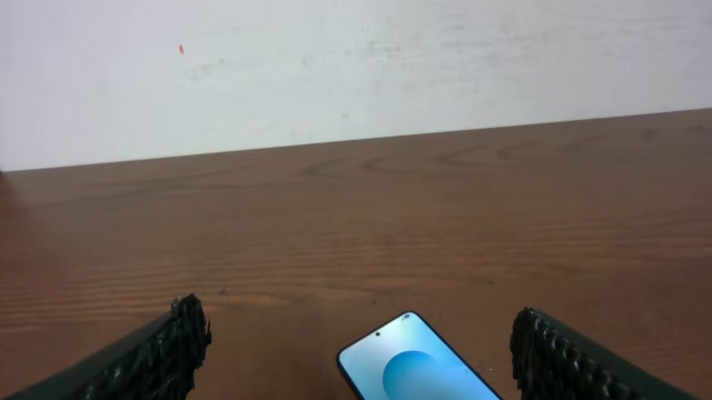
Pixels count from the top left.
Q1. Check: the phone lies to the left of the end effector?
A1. No.

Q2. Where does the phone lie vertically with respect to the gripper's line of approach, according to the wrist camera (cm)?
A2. Down 14.2 cm.

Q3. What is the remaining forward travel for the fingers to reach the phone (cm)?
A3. 10.5 cm.

